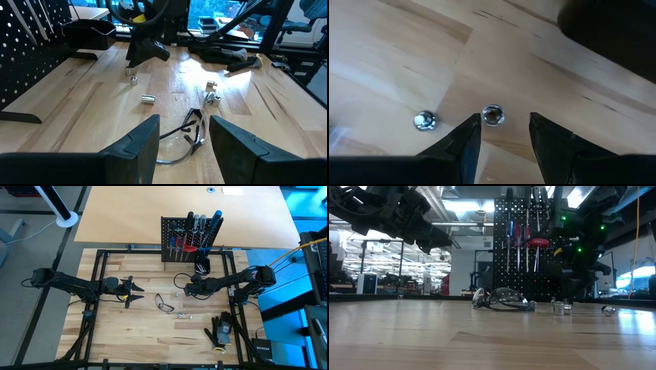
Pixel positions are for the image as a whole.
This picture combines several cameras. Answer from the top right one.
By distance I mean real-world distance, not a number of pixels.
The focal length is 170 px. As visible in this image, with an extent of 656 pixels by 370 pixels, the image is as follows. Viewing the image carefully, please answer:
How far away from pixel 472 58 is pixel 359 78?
9.3cm

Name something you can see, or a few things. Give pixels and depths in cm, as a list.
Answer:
- small upright metal socket [492,114]: 13.5 cm

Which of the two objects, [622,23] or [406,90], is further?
[406,90]

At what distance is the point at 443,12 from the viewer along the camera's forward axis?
0.153 meters

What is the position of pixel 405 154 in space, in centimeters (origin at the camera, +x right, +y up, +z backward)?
(-6.6, -4.9, -12.5)

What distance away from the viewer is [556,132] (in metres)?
0.076

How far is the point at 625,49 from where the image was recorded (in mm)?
83

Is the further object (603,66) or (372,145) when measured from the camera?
(603,66)

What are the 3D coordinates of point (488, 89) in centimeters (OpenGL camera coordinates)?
(-0.3, 0.1, -14.1)

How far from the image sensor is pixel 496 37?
0.153 metres

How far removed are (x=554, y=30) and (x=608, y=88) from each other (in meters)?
0.073

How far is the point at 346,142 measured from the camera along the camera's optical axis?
0.405 ft

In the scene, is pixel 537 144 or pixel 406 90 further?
pixel 406 90

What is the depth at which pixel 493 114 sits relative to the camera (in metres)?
0.135

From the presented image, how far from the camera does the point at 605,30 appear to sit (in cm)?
7.9

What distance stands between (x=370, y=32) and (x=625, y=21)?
0.180 metres

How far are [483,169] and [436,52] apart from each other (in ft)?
0.343

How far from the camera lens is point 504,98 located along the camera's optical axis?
0.462 ft
